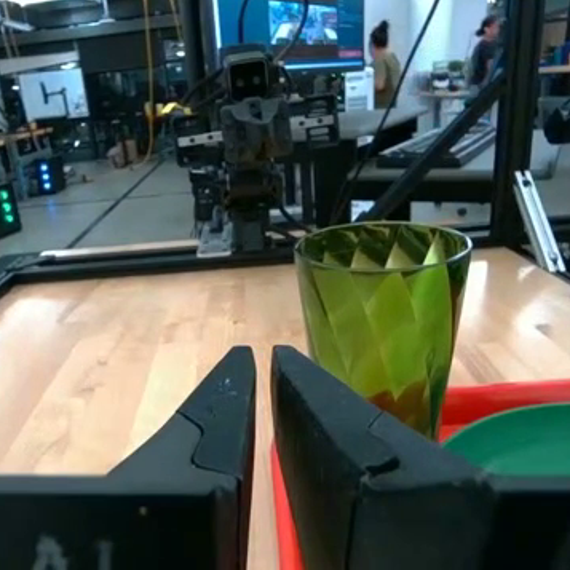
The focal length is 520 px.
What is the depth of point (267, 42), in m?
1.107
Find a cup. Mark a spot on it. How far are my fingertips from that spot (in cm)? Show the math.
Where the fingertips would meet: at (261, 378), depth ≈ 11.0 cm
Cup: at (388, 305), depth ≈ 24.4 cm
Ahead = object depth − fingertip depth = 24.4 − 11.0 = 13.4 cm
Right of the fingertips ≈ 7.3 cm
Down from the fingertips ≈ -1.0 cm
Total distance = √(ahead² + right² + down²) = √(13.4² + 7.3² + (-1.0)²) = 15.3 cm
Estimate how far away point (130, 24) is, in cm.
483.0
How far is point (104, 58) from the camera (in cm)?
494.6
